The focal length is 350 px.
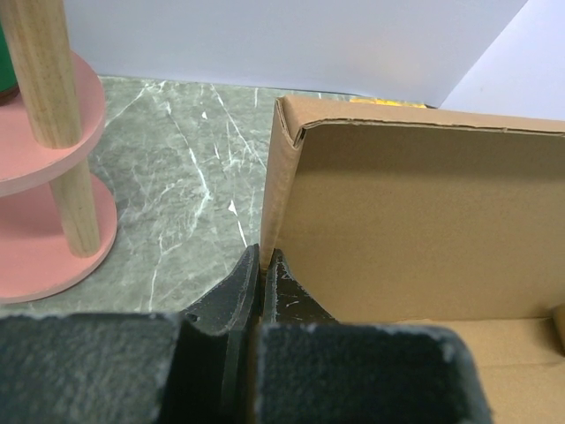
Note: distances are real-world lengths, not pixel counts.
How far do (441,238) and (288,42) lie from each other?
23.00 inches

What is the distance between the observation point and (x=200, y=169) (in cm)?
52.4

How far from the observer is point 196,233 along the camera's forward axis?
18.09 inches

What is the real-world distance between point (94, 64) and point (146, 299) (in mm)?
421

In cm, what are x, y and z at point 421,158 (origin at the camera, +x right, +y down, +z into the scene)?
(5.8, -2.3, 14.3)

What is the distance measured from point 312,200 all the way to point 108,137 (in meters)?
0.455

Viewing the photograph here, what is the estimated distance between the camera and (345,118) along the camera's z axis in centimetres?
10.4

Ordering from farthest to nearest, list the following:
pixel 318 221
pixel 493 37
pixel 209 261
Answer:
pixel 493 37 > pixel 209 261 > pixel 318 221

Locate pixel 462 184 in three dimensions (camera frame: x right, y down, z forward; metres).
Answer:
(0.082, -0.014, 0.155)

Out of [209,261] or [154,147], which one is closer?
[209,261]

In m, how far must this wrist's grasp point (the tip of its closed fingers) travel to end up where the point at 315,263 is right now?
0.032

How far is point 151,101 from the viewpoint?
1.879 ft

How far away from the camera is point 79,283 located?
37.5cm

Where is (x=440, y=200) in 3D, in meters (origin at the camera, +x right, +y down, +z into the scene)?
(0.074, -0.006, 0.159)

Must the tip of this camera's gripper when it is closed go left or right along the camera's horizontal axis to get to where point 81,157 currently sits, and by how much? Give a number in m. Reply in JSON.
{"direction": "left", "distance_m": 0.142}

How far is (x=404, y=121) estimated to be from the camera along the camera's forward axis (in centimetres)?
11.0

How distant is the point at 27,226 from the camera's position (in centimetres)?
36.0

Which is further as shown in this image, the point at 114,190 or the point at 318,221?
the point at 114,190

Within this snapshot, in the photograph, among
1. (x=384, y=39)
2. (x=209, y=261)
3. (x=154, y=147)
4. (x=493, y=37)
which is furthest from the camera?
(x=493, y=37)

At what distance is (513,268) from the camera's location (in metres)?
0.194

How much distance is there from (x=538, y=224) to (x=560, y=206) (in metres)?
0.013

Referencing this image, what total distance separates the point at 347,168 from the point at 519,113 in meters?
0.800

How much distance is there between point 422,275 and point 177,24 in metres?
0.560

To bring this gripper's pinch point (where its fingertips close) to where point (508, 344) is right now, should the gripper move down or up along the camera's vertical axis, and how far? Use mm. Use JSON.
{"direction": "down", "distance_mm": 64}

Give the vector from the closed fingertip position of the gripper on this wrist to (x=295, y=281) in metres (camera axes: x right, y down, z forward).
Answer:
(0.010, 0.002, -0.045)

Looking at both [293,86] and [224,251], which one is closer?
[224,251]

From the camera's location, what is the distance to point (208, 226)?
471 millimetres
